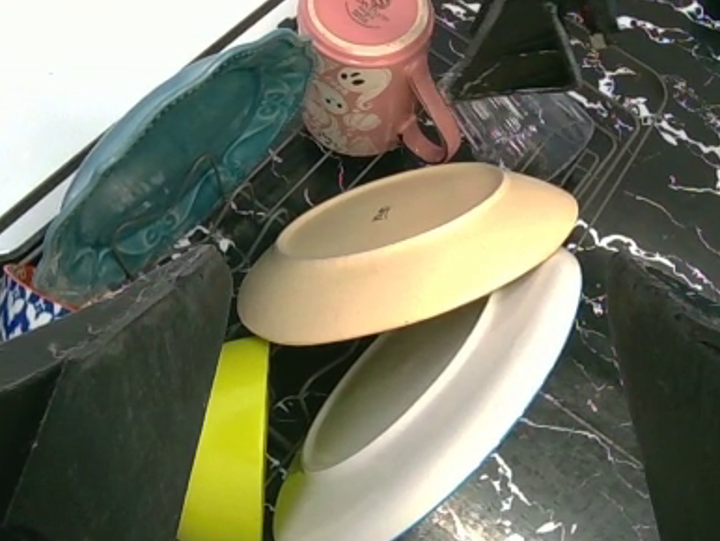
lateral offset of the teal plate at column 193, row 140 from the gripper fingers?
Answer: 140 millimetres left
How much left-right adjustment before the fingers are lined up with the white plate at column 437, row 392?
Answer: 5 millimetres right
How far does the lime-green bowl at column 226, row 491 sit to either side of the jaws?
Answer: 89 millimetres left
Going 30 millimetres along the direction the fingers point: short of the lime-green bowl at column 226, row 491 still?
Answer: No
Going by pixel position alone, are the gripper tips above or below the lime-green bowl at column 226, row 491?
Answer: Above
